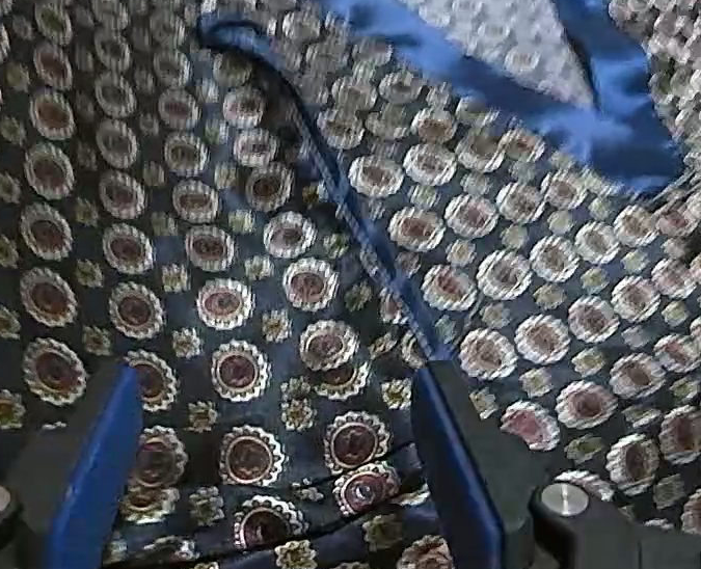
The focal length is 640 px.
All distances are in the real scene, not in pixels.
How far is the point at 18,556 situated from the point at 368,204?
0.145 metres

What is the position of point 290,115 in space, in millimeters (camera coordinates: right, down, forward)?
(-20, -56, 208)

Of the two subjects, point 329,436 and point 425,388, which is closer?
point 425,388

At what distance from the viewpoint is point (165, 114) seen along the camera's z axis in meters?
0.197

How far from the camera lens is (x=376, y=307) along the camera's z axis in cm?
17.0

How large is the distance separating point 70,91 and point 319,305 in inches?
3.88

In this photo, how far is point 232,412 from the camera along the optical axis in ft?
0.487

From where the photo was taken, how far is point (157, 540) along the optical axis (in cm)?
12.4

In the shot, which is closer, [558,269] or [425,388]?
[425,388]

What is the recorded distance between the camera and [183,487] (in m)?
0.133

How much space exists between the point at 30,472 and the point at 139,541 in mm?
53

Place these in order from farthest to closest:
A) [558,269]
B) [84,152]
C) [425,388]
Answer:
[558,269] > [84,152] > [425,388]

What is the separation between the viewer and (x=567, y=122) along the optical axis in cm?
23.3

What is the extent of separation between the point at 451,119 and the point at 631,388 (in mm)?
112

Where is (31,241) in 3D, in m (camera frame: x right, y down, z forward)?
(-0.077, -0.009, 0.140)

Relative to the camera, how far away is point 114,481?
0.091m

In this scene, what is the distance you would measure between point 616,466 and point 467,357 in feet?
0.163

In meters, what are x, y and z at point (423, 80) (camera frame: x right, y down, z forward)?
(0.028, -0.076, 0.231)

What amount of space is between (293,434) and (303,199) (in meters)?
0.074

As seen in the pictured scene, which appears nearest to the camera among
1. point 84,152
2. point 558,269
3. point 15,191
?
point 15,191

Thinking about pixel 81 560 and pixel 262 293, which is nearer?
pixel 81 560

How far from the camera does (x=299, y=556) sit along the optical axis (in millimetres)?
130

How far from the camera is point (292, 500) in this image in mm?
137
